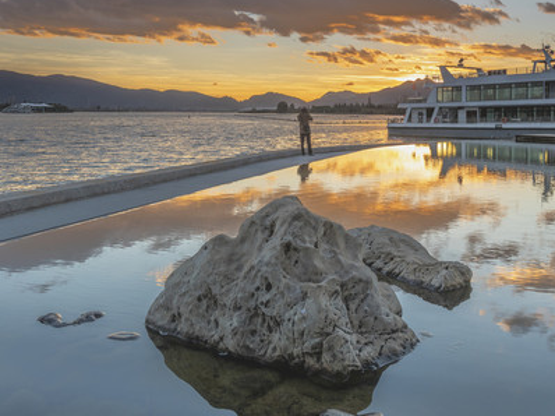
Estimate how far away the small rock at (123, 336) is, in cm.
444.7
